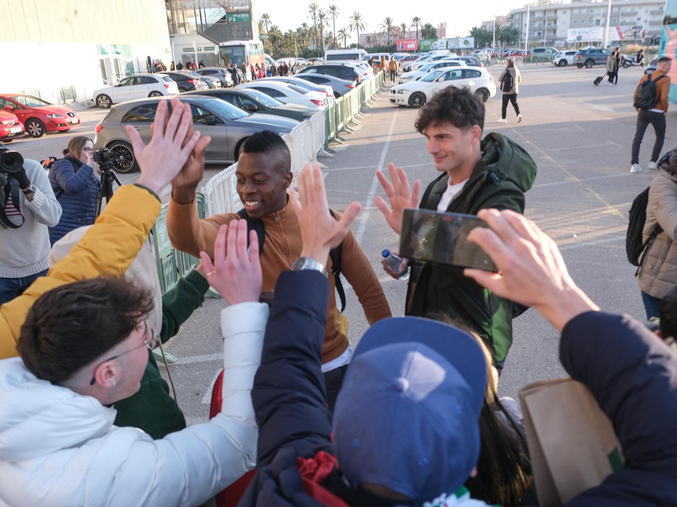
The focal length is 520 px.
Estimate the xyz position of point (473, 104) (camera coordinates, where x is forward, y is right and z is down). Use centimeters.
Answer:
(273, 71, -79)

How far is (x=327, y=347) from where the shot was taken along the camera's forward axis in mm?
2430

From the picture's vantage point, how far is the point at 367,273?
2688 millimetres

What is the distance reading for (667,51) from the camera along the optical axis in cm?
1604

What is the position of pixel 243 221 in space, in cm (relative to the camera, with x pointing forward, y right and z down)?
(146, -27, -9)

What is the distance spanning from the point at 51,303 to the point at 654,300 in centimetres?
345

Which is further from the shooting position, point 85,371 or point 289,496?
point 85,371

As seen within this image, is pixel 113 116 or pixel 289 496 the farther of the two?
pixel 113 116

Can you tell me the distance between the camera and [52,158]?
5.62 meters

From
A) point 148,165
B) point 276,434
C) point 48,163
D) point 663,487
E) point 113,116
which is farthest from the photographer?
point 113,116

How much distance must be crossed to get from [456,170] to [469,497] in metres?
1.96

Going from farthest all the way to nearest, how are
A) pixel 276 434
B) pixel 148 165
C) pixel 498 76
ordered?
pixel 498 76 > pixel 148 165 > pixel 276 434

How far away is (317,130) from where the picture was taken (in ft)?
41.9

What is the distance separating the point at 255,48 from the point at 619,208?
4608 centimetres

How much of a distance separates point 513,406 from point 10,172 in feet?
12.4

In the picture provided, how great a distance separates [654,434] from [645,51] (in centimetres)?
5876

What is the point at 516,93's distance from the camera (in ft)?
53.4

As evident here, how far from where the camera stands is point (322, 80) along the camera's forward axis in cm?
2454

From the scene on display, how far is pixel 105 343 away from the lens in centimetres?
141

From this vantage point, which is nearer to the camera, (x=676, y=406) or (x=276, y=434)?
(x=676, y=406)

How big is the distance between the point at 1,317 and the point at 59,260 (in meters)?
0.50

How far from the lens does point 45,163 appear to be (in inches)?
234

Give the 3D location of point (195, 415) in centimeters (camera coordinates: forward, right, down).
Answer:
(391, -107, 121)
